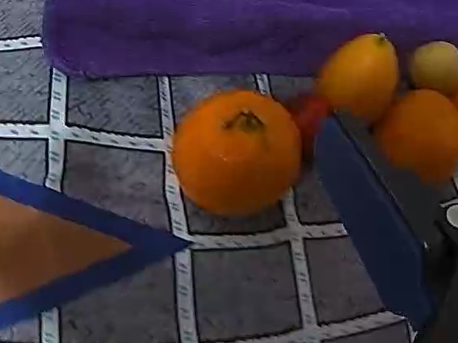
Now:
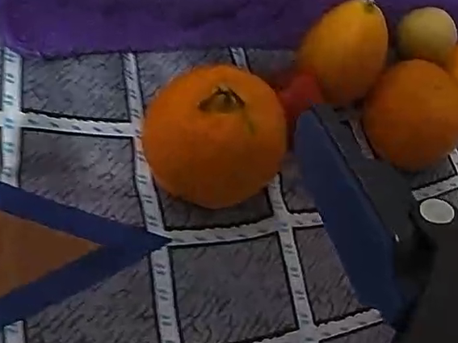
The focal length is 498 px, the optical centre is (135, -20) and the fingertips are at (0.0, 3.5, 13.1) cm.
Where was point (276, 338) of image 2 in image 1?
[282, 335]
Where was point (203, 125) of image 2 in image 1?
[226, 143]
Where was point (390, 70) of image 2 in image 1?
[400, 99]
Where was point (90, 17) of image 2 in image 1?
[129, 43]
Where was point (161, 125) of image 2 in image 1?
[189, 142]
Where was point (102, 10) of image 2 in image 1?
[141, 38]
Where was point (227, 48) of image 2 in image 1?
[252, 75]
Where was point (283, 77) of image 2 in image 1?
[299, 103]
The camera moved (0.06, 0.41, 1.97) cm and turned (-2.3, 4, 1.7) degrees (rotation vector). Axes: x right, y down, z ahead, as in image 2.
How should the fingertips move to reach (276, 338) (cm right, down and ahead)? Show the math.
Same point in image 1: (282, 335)
Lens distortion: too large to triangulate
Depth by eye ≈ 11.1 cm
Right of the camera ≈ 4.0 cm
Down from the camera ≈ 10.3 cm
From the fingertips = (right, down, depth) - fingertips = (4.0, 10.3, 11.1) - (0.0, 3.5, 13.1) = (4.0, 6.8, -2.0) cm
Would the fingertips close on that exact spot? no
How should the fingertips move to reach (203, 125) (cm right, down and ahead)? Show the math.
Same point in image 1: (226, 143)
Lens distortion: too large to triangulate
Depth by eye ≈ 12.8 cm
Right of the camera ≈ 1.8 cm
Down from the camera ≈ 3.9 cm
From the fingertips = (right, down, depth) - fingertips = (1.8, 3.9, 12.8) - (0.0, 3.5, 13.1) = (1.8, 0.4, -0.3) cm
Would the fingertips close on that exact spot? yes
